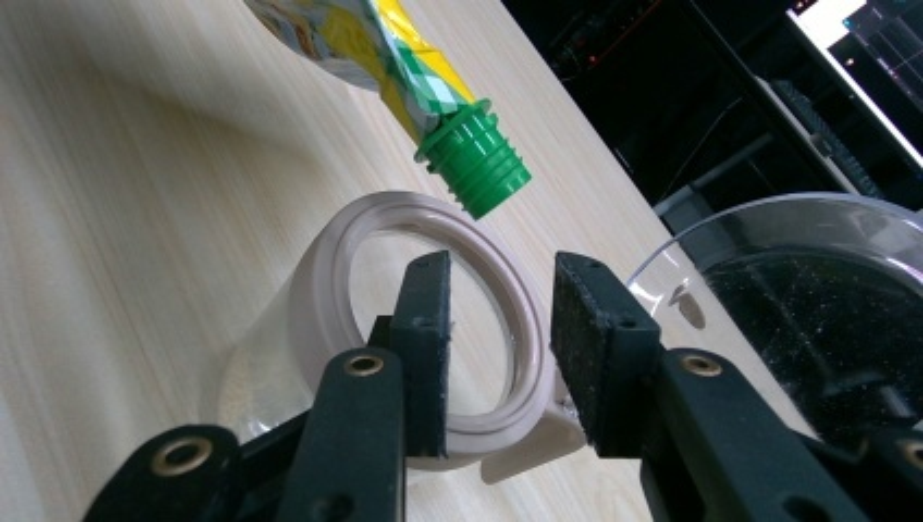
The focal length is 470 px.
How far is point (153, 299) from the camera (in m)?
0.175
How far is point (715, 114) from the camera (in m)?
1.698
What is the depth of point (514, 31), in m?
0.577
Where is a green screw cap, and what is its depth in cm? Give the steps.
Pixel: (469, 153)
Edge pixels: (447, 123), (505, 199)
Span in pixels = √((505 − 447)² + (199 − 123)²) = 96 px
True span ≈ 2.3 cm
Depth = focal length × true span / span in pixels = 470 × 2.3 / 96 = 11.3 cm
